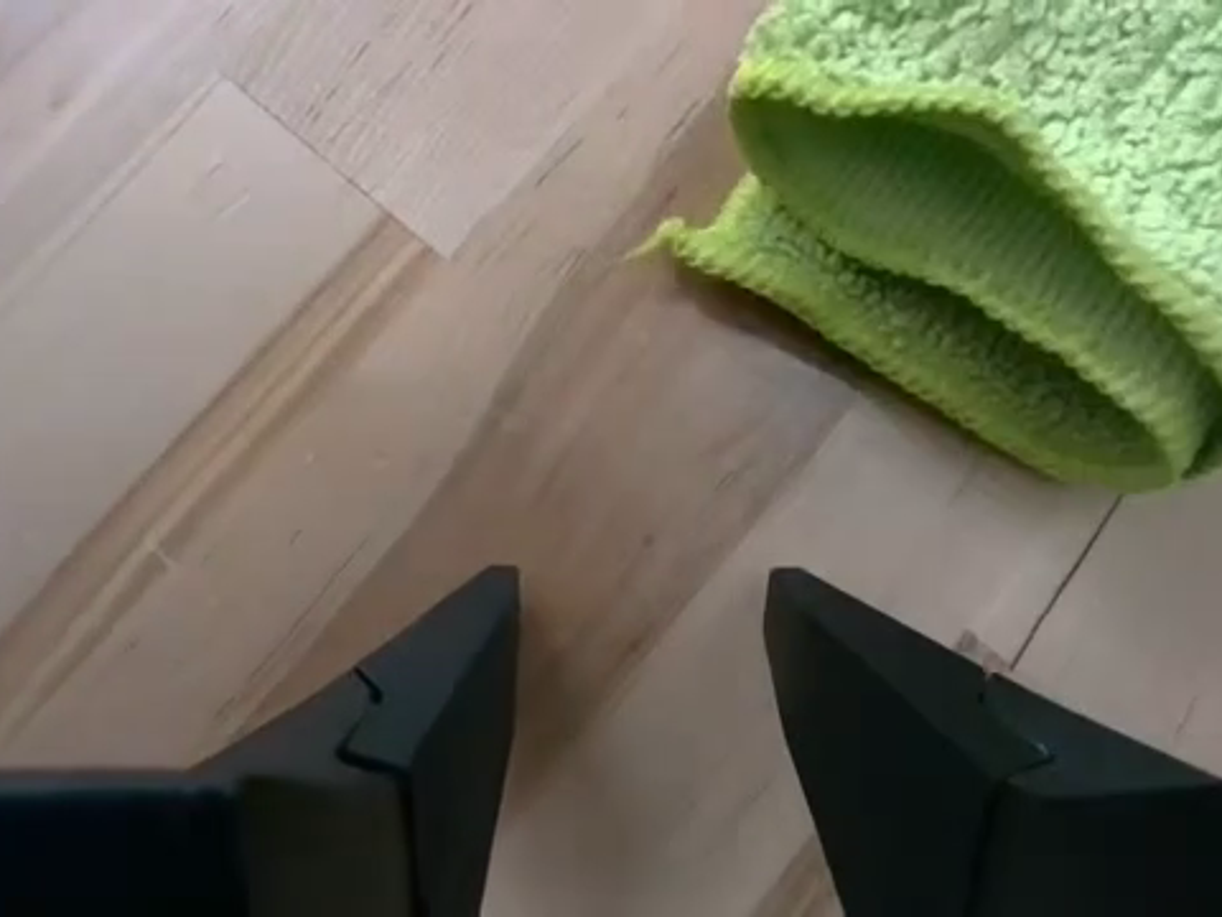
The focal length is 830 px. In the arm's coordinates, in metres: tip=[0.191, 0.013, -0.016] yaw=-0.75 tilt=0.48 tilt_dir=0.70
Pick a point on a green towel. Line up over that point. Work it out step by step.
Green towel: pixel (1116, 192)
Going straight down, the gripper lands at: (656, 610)
Offset right in the image ≈ 0.051 m
Offset up in the image ≈ 0.048 m
Image right, in the arm's axes = (cos(yaw), sin(yaw)) = (cos(-0.75), sin(-0.75)) = (0.732, -0.682)
Image up, in the arm's axes = (-sin(yaw), cos(yaw)) = (0.682, 0.732)
Move = offset right × image right + offset up × image up = 0.051 × (0.732, -0.682) + 0.048 × (0.682, 0.732) = (0.070, 0.000) m
Goal = tip + move = (0.191, 0.013) + (0.070, 0.000) = (0.261, 0.013) m
Distance to move = √(0.070² + 0.000²) = 0.070 m
Lined up before moving (within 0.02 m)? 0.070 ≥ 0.02, so no
